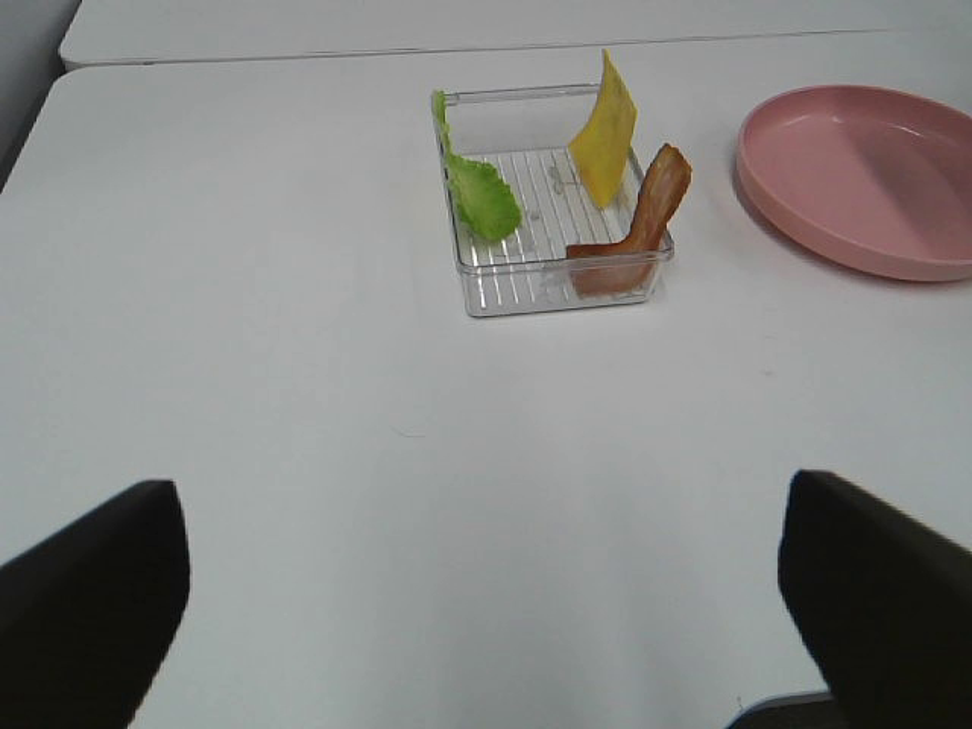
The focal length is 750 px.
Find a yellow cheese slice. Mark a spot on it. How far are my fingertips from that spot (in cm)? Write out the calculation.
Where the fingertips would meet: pixel (482, 528), depth ≈ 12.1 cm
Yellow cheese slice: pixel (599, 151), depth ≈ 55.3 cm
Ahead = object depth − fingertip depth = 55.3 − 12.1 = 43.2 cm
Right of the fingertips ≈ 8.5 cm
Down from the fingertips ≈ -16.4 cm
Straight-line distance = √(ahead² + right² + down²) = √(43.2² + 8.5² + (-16.4)²) = 47.0 cm
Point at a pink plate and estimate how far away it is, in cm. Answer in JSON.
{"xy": [858, 170], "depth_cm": 57.7}
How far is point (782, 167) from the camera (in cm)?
57.7
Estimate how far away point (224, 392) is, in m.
0.44
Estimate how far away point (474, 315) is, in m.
0.48
